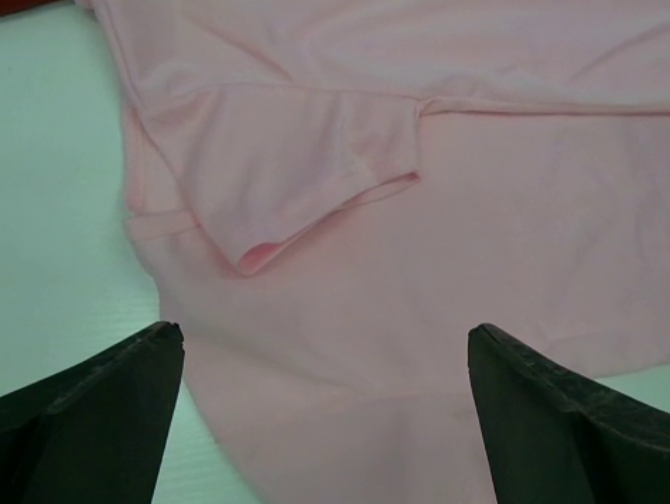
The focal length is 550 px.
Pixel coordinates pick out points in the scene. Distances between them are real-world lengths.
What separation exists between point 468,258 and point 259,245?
0.423 ft

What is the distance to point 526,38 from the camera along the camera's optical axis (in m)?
0.383

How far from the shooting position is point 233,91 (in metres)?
0.362

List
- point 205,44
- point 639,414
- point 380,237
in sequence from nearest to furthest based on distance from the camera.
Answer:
point 639,414, point 380,237, point 205,44

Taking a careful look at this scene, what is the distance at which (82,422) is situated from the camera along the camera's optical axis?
95mm

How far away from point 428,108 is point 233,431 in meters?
0.235

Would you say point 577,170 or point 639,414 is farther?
point 577,170

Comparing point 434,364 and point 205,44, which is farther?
point 205,44

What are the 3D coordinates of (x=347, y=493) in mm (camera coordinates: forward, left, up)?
(302, -7, -134)

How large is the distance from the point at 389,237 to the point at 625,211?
158 millimetres

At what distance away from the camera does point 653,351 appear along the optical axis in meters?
0.334

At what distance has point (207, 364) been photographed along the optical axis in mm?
317

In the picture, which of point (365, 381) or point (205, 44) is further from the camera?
point (205, 44)

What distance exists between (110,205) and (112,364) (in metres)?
0.254

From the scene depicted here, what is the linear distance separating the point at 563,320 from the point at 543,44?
0.191m

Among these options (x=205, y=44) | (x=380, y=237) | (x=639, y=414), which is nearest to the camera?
(x=639, y=414)

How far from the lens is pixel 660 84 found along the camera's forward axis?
1.249 feet

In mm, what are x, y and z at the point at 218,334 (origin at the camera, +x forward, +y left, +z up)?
(320, 67, -48)

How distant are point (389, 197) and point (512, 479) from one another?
0.252 meters

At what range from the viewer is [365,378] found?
1.051 feet

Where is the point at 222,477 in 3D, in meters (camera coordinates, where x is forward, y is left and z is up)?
(0.305, 0.063, -0.126)

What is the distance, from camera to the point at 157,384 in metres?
0.132

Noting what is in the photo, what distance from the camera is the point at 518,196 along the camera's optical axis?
35.5 cm
